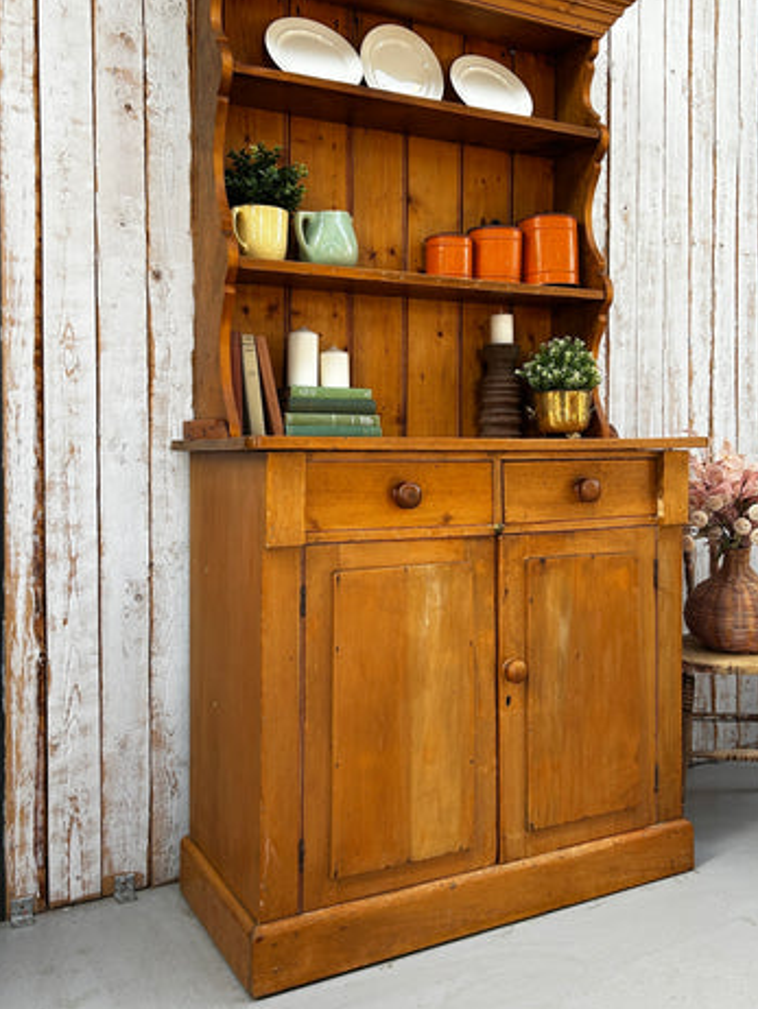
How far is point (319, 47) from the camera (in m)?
2.26
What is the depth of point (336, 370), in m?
2.19
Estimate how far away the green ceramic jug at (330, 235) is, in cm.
217.2
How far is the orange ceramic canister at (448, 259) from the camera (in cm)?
237.9
